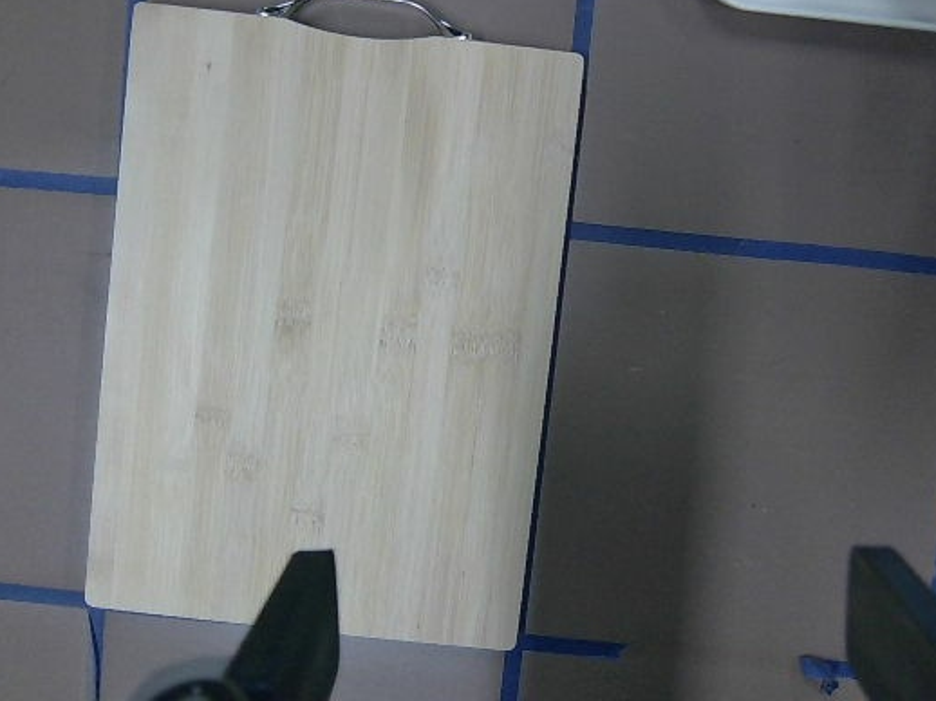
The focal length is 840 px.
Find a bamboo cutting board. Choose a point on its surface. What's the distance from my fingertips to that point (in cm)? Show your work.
Where the fingertips would meet: at (584, 571), depth ≈ 16.0 cm
Bamboo cutting board: at (344, 205), depth ≈ 45.2 cm
Forward = object depth - fingertip depth = 45.2 - 16.0 = 29.2 cm
Right of the fingertips ≈ -10.7 cm
Down from the fingertips ≈ -9.3 cm
Distance = √(forward² + right² + down²) = √(29.2² + (-10.7)² + (-9.3)²) = 32.5 cm
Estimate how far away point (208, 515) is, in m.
0.465
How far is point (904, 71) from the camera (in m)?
0.462
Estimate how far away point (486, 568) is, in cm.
46.9
